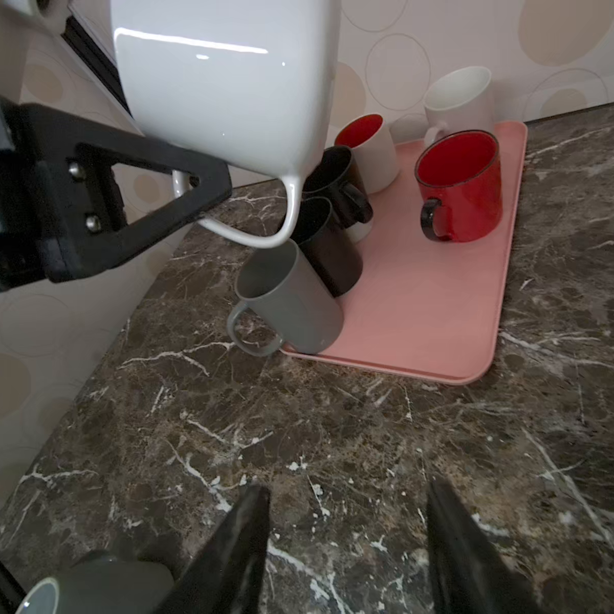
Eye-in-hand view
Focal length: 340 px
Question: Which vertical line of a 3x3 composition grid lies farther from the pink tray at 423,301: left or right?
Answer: left

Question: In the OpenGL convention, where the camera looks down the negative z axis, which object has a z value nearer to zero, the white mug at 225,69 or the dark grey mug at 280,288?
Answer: the white mug

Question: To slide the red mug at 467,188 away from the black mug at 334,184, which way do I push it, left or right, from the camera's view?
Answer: right

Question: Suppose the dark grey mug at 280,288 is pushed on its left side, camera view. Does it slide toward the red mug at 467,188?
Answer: yes

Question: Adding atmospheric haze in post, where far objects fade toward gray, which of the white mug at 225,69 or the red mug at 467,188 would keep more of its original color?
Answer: the white mug

